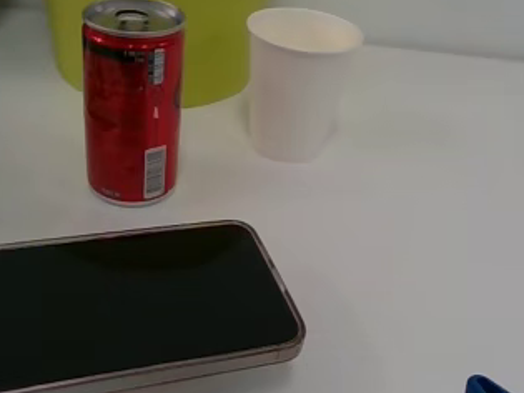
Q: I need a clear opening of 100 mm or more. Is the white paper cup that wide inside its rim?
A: No
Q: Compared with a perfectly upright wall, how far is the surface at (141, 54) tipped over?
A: ~1 deg
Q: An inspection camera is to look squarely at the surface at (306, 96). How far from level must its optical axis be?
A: ~9 deg
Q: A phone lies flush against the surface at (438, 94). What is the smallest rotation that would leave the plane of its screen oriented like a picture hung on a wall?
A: ~90 deg
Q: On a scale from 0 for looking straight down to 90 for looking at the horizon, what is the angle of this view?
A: ~56 deg
